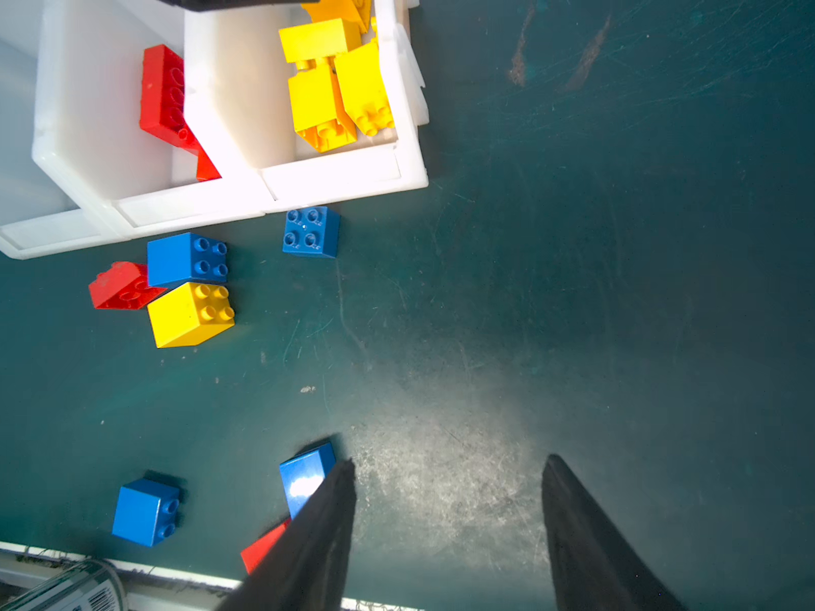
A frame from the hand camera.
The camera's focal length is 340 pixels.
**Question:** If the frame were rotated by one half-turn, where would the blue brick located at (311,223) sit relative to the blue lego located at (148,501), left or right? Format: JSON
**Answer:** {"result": "left"}

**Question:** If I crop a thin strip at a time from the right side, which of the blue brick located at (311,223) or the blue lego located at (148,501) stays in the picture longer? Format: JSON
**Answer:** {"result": "the blue lego"}

